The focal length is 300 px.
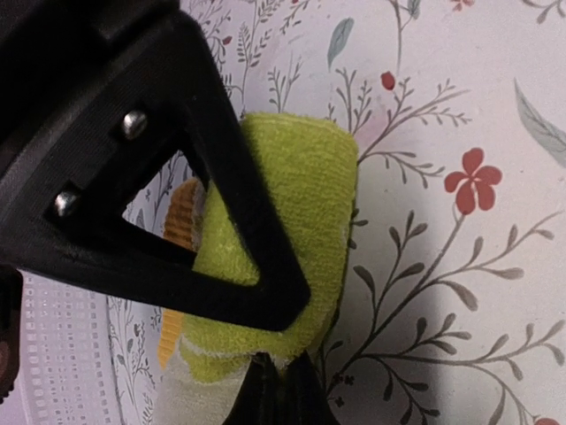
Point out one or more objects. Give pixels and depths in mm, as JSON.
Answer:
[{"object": "yellow-green towel", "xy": [297, 190], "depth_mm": 78}]

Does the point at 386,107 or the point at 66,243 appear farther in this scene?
the point at 386,107

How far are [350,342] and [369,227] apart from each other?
0.132 ft

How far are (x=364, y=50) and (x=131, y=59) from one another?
0.092m

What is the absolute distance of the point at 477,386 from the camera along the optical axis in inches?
2.51

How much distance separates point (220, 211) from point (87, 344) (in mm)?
281

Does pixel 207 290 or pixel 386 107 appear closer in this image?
pixel 207 290

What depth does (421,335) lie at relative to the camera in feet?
0.260

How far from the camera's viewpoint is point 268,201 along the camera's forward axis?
7.3 cm

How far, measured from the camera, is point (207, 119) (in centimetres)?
6.1

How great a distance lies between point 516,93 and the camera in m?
0.067

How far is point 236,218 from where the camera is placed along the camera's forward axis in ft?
0.231

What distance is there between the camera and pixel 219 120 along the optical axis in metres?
0.062

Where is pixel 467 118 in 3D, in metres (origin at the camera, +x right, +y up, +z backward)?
(0.057, 0.028, -0.078)

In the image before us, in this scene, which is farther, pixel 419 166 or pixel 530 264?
pixel 419 166

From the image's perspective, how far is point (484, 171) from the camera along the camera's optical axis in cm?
7.3

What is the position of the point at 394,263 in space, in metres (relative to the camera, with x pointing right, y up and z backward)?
(0.036, -0.017, -0.089)

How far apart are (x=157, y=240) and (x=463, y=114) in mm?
107
